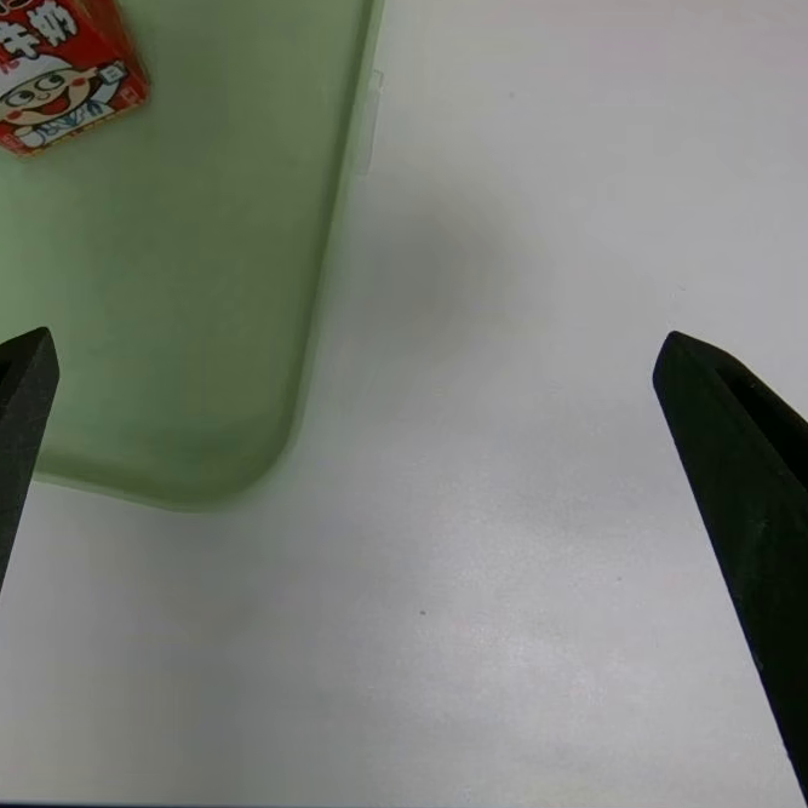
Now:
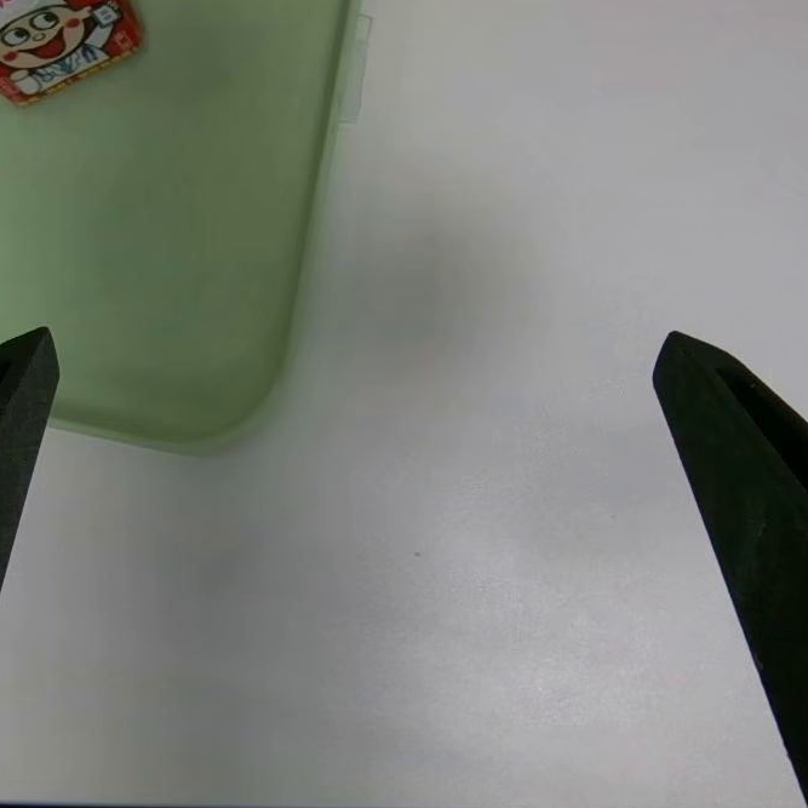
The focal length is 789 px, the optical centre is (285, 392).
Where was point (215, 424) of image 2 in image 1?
[222, 480]
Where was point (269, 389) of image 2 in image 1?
[277, 446]
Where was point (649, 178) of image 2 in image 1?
[663, 238]
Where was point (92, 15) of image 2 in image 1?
[98, 74]
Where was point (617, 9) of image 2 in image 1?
[632, 64]
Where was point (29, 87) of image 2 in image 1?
[33, 141]
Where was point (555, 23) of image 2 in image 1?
[569, 78]
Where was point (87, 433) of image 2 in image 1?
[89, 489]
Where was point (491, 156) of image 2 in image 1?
[503, 214]
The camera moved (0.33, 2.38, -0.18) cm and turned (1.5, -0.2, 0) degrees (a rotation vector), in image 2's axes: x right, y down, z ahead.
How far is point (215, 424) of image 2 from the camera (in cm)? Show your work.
Match in image 1: (222, 480)
Lens distortion: small
Without the rotation = (222, 480) rotated by (-1.5, 0.2, 0) degrees = (225, 501)
Parallax in y = 501 - 424 = 77 px
Pixels from centre = 501 - 392 = 109 px
Depth = (focal length × move down - pixels from centre × move ahead) / parallax = (789 × 2.38 - 109 × (-0.18)) / 77 = (1877.82 - (-19.62)) / 77 = 1897.44 / 77 = 24.6 cm
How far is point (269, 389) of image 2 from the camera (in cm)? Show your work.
Match in image 1: (277, 446)
Lens distortion: small
Without the rotation = (277, 446) rotated by (-1.5, 0.2, 0) degrees = (280, 467)
Parallax in y = 467 - 389 = 78 px
Pixels from centre = 467 - 392 = 75 px
Depth = (focal length × move down - pixels from centre × move ahead) / parallax = (789 × 2.38 - 75 × (-0.18)) / 78 = (1877.82 - (-13.5)) / 78 = 1891.32 / 78 = 24.2 cm
